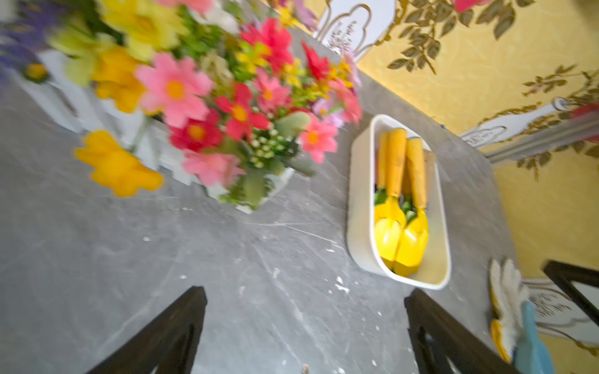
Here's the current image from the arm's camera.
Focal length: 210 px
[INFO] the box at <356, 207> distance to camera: 30.6 cm.
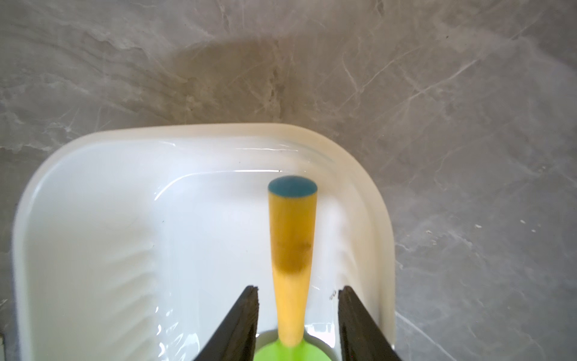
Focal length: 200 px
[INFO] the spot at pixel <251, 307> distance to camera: 8.2 cm.
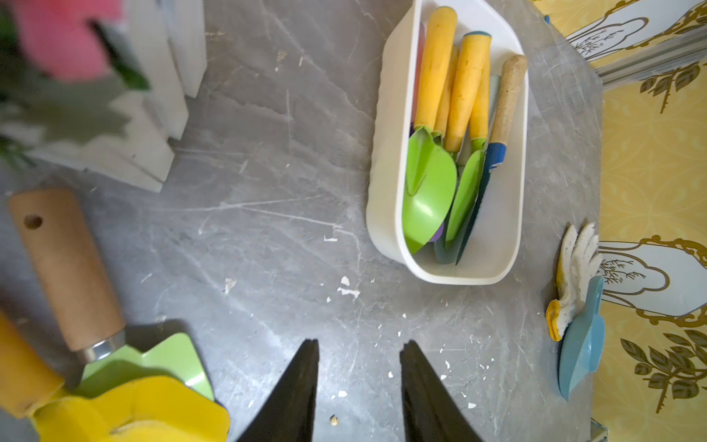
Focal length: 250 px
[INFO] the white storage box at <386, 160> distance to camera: 19.9 cm.
